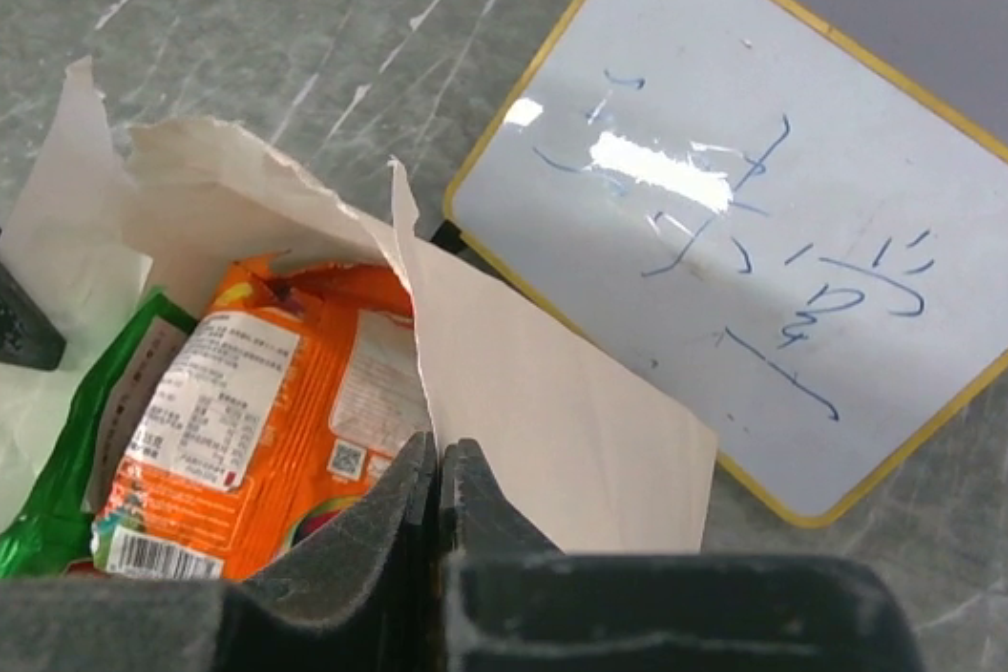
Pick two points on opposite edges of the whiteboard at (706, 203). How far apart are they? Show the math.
Physical size ≈ 29.8 cm
Endpoints: (523, 79), (980, 389)
Apparent size = sqrt((980 - 523)^2 + (389 - 79)^2) = 552 px
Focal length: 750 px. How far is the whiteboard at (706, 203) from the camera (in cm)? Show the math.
Depth = focal length * physical size / apparent size = 750 * 29.8 / 552 = 40.5 cm
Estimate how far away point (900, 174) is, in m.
0.374
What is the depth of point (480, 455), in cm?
13.1
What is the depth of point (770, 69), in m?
0.391
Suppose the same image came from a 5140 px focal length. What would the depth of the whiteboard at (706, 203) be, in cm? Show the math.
Depth = focal length * physical size / apparent size = 5140 * 29.8 / 552 = 277.5 cm
